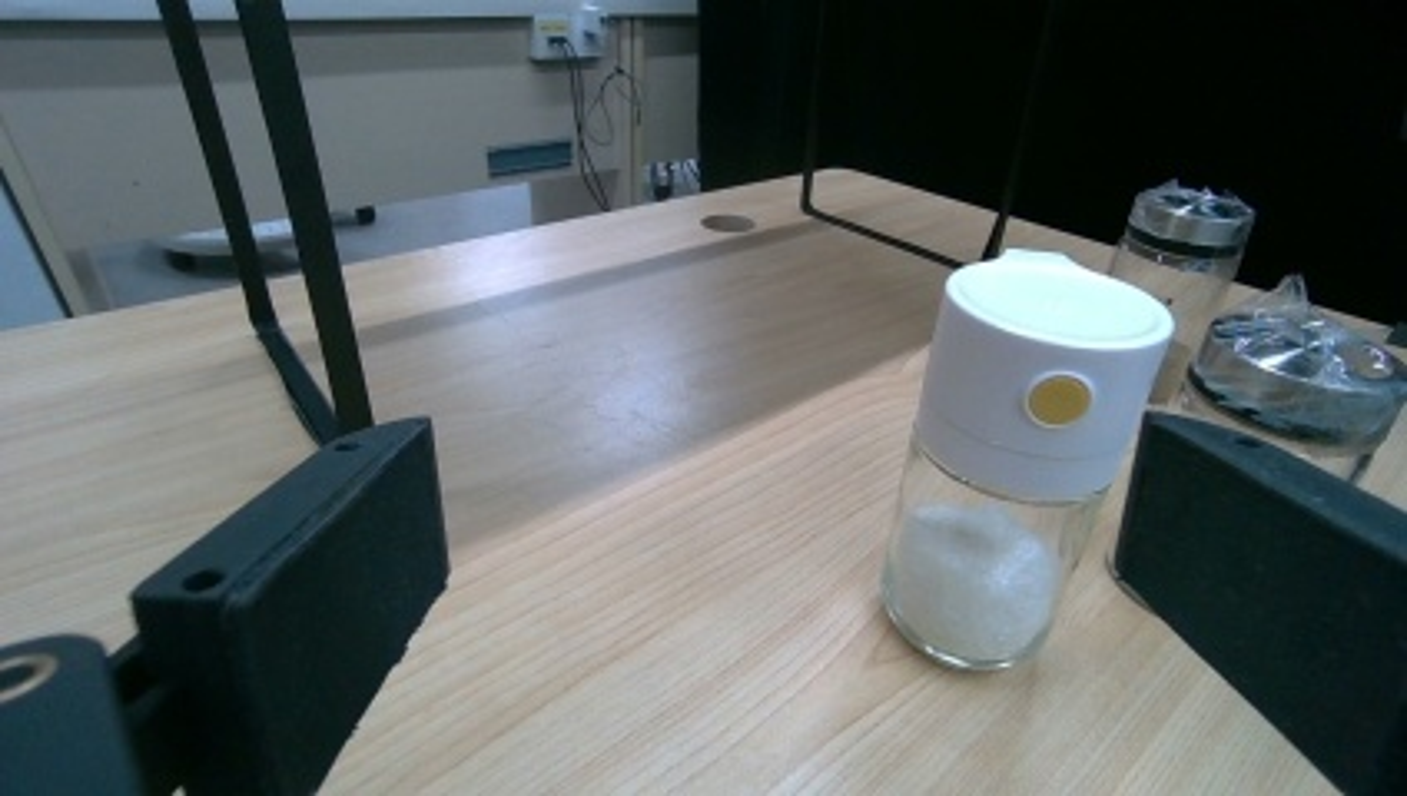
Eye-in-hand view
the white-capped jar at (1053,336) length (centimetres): 15
